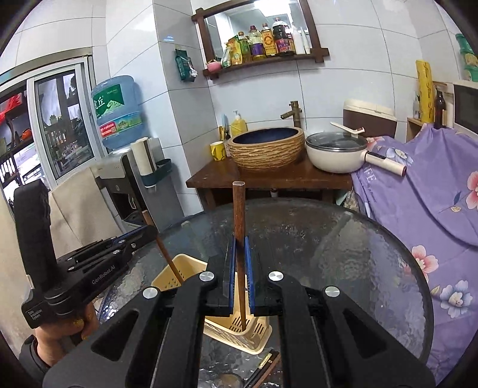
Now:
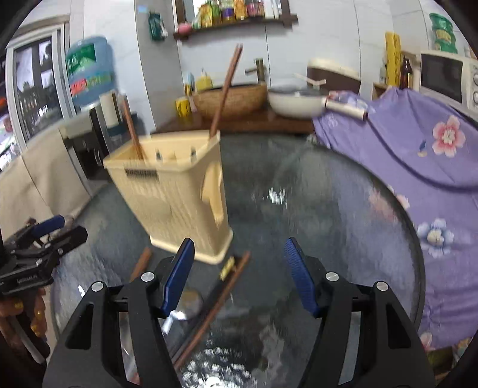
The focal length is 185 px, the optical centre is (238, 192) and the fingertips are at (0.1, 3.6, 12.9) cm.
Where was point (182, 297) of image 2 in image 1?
[223, 378]
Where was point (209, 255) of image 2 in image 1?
[250, 348]
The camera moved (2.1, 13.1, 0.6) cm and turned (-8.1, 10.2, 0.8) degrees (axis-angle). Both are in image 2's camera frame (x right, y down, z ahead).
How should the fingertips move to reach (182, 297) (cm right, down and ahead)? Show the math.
Same point in image 1: (223, 378)
Lens distortion: too large to triangulate
Depth ~ 19.6 cm
Right of the camera ~ -7.1 cm
Down from the camera ~ 13.1 cm
From the fingertips = (right, down, depth) - fingertips = (-7.1, 13.1, 19.6) - (0.1, 3.6, 12.9) = (-7.2, 9.5, 6.7) cm
Between the fingers? no
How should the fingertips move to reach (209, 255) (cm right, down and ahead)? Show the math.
Same point in image 1: (250, 348)
Lens distortion: too large to triangulate
Depth ~ 24.0 cm
Right of the camera ~ -4.0 cm
Down from the camera ~ 8.6 cm
From the fingertips = (right, down, depth) - fingertips = (-4.0, 8.6, 24.0) - (0.1, 3.6, 12.9) = (-4.1, 5.0, 11.1) cm
Between the fingers? no
